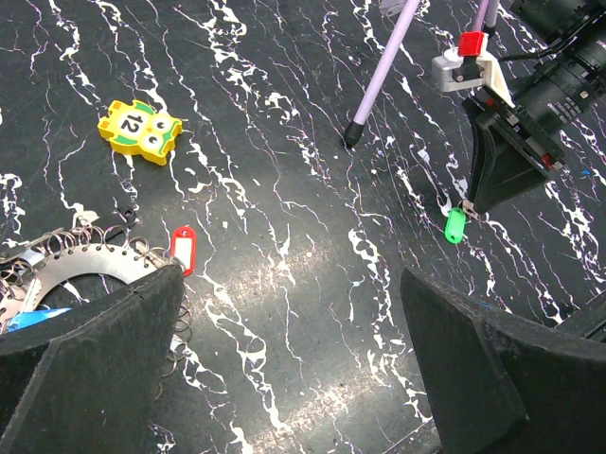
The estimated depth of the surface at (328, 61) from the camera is 49 cm.
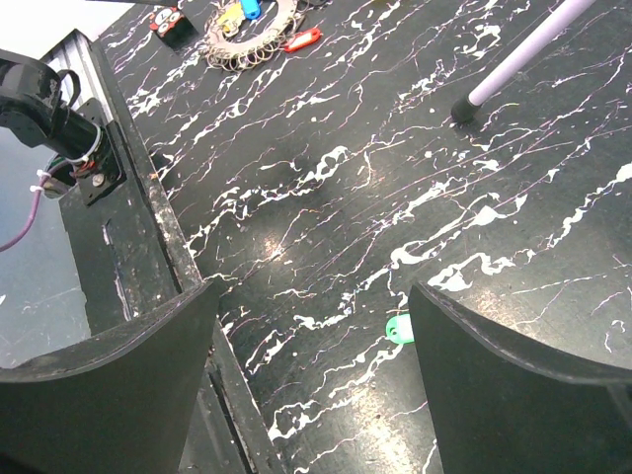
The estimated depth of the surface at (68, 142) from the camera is 51 cm.
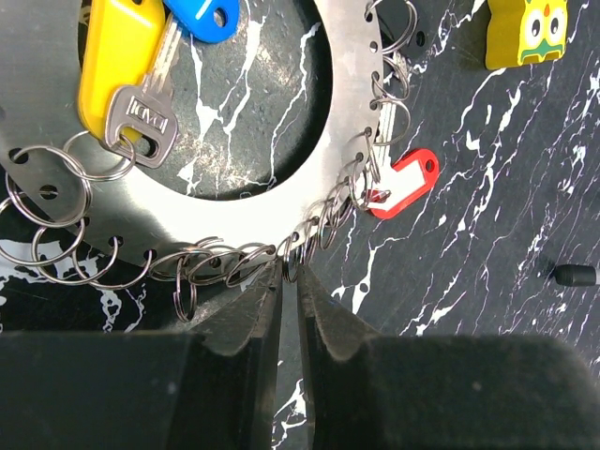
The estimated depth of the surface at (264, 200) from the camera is 14 cm.
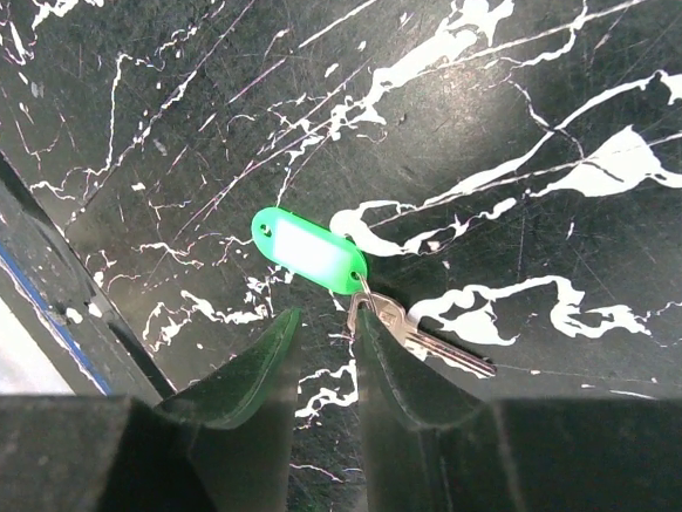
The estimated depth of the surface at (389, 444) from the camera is 7 cm.
